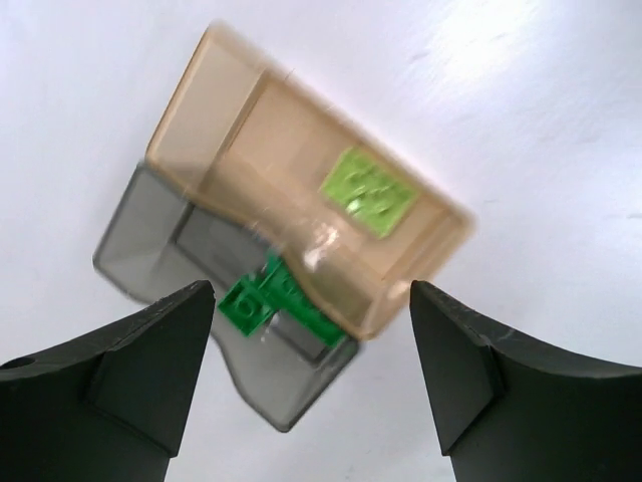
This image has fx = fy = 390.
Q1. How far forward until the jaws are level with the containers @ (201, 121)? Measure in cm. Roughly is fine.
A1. 12 cm.

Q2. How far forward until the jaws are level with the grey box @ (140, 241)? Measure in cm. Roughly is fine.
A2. 9 cm.

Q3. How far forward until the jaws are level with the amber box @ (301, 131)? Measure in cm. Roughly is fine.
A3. 14 cm.

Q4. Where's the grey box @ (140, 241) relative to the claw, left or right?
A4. Left.

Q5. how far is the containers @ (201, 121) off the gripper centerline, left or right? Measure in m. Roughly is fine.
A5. 0.07 m left.

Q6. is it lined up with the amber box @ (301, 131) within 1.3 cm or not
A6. No.

